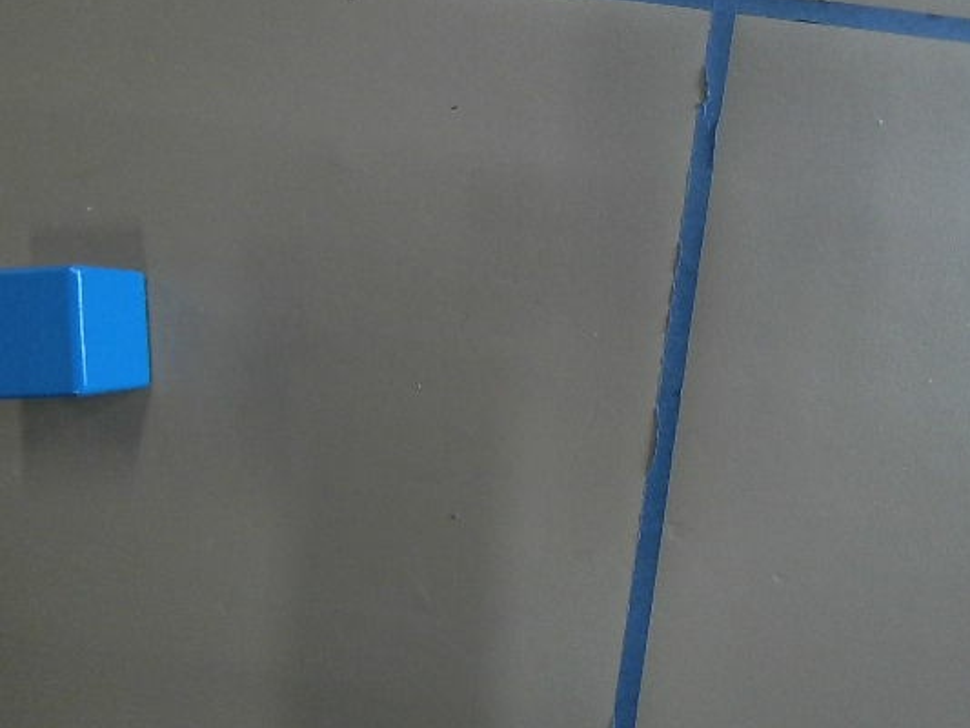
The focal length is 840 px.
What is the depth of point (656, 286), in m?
0.361
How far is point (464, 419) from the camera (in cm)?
36.4
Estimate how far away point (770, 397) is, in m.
0.360
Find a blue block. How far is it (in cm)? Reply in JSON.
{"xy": [75, 324], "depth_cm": 31.9}
